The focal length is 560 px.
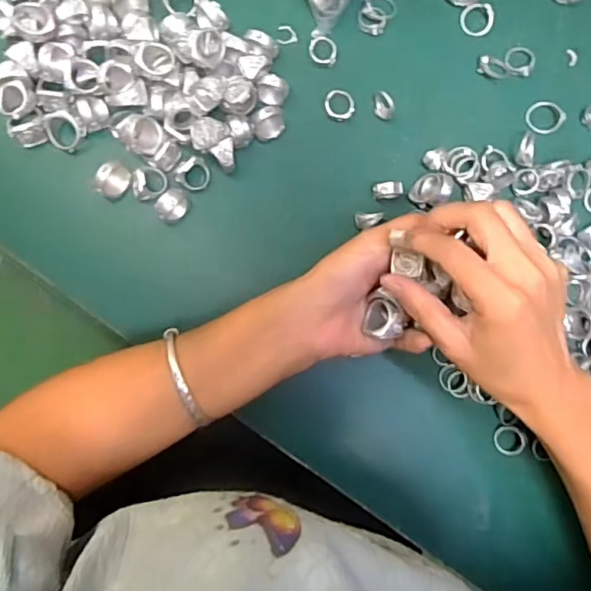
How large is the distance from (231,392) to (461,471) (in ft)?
0.629

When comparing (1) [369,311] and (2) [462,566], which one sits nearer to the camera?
(1) [369,311]

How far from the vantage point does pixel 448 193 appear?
41.1 centimetres

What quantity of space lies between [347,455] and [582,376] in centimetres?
18.0

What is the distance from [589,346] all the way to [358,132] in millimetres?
237

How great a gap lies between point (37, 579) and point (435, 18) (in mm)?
443

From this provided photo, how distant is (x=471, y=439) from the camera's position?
0.423m

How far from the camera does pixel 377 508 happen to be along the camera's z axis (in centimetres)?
42.7

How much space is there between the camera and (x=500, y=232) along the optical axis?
29.0cm

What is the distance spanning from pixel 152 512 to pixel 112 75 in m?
0.292

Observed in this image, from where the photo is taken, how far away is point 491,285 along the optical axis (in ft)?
0.928

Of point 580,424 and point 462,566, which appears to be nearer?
point 580,424

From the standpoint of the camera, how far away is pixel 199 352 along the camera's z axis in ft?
1.114

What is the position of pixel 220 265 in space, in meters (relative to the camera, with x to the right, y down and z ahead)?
(-0.058, -0.024, 0.434)

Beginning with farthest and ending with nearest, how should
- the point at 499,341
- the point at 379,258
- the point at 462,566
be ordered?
the point at 462,566 > the point at 379,258 > the point at 499,341

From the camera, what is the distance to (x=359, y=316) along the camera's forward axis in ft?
1.151

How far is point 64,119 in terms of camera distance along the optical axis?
0.404m

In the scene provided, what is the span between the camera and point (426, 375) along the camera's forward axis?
1.395 feet

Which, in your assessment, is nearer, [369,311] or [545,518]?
[369,311]

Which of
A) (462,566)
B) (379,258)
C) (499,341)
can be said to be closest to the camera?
(499,341)

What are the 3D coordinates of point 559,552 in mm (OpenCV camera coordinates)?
(192, 185, 424)

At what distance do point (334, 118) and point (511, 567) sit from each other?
1.160 feet

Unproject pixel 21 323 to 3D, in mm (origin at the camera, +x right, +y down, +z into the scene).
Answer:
(-535, 52, 1117)
